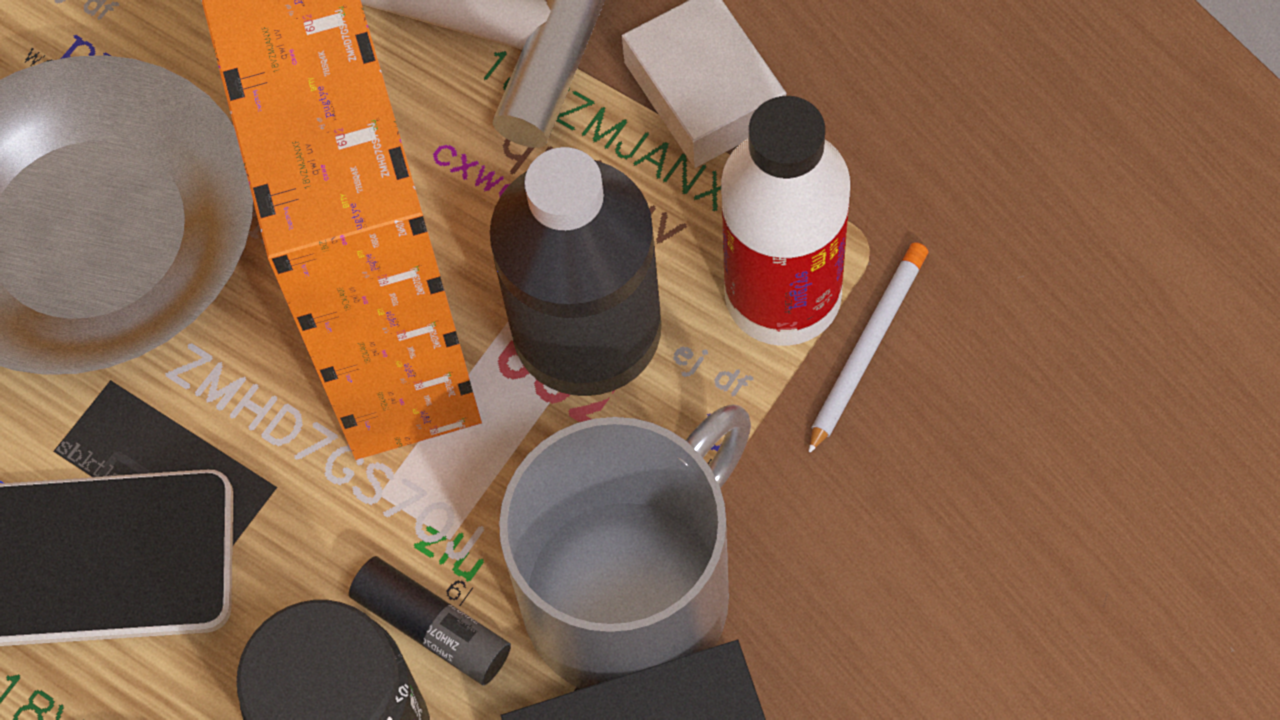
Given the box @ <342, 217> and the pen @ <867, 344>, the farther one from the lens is the pen.
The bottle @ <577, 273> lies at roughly 95.3 cm from the camera.
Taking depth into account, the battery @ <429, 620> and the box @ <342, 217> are 20.7 cm apart.
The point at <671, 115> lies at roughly 108.0 cm from the camera.
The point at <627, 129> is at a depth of 110.1 cm.
